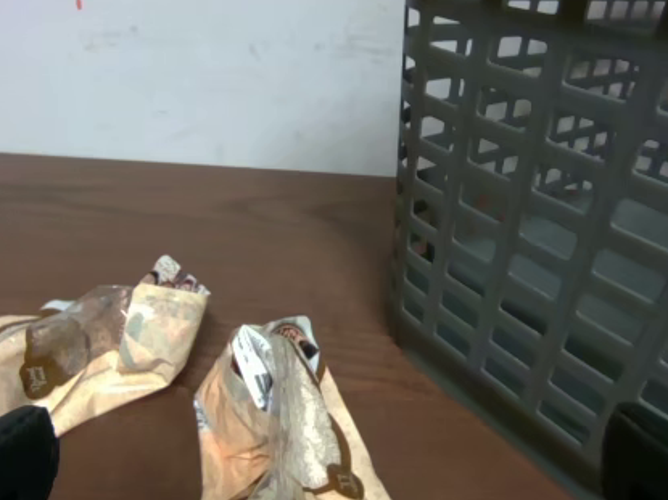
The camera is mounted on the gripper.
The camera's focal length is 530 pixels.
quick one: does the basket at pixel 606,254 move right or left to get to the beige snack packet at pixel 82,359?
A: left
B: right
A
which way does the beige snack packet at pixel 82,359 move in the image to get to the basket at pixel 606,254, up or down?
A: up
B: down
A
